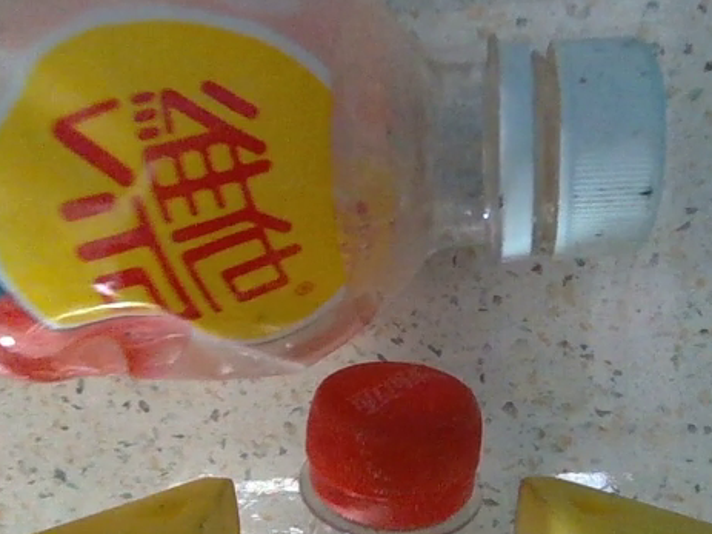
[request] Looking at this photo, what's the depth of the surface at [43, 387]?
[reply] approx. 0.156 m
[request] distance camera the surface at [443, 236]
[reply] approx. 0.081 m
[request] camera to the pink bottle located at [149, 153] distance pls
[reply] approx. 0.064 m
